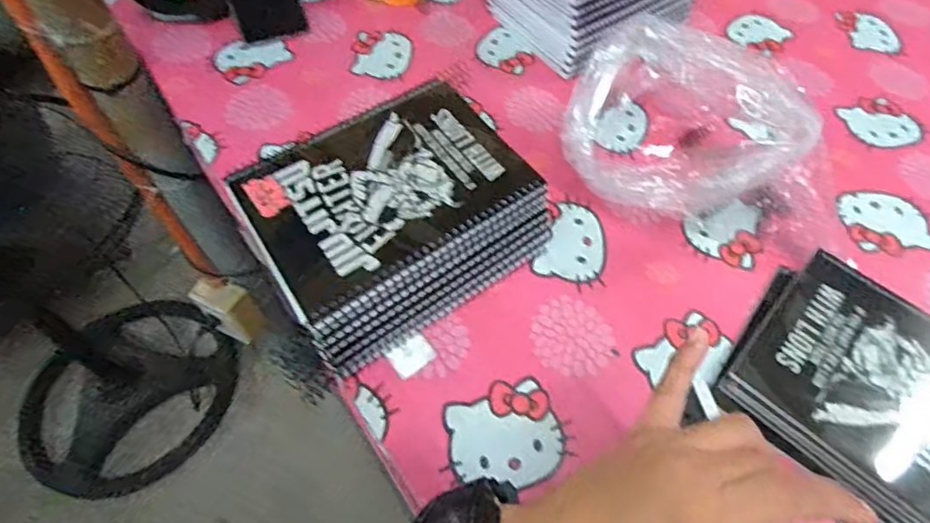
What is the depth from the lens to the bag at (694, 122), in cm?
50.4
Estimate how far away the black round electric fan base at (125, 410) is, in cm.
118.6
